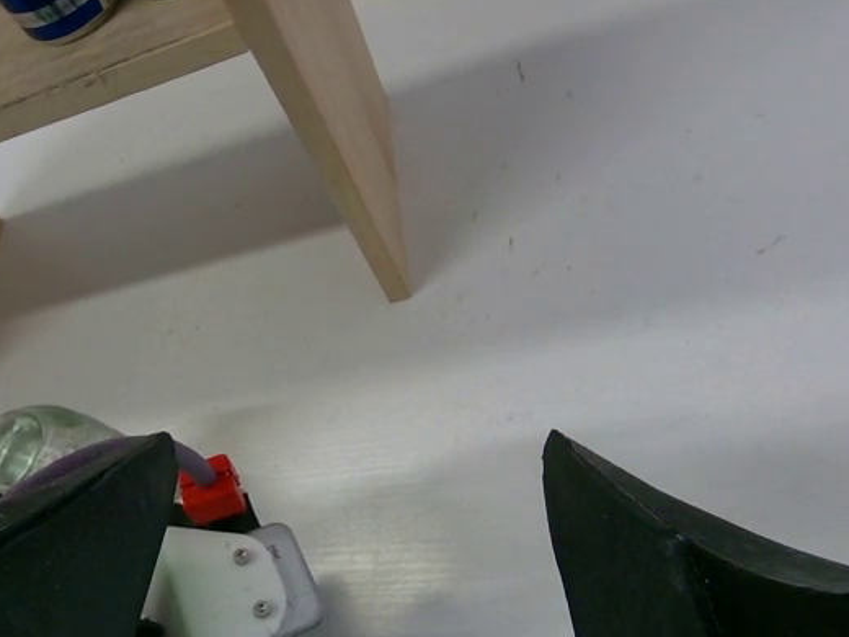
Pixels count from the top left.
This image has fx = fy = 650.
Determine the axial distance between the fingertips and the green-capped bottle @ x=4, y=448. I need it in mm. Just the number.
77

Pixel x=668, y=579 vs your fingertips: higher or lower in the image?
Lower

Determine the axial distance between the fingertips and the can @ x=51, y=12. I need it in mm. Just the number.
204

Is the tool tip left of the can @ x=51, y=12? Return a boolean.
False

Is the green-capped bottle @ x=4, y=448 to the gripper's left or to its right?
left

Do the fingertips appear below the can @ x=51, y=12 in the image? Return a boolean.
True

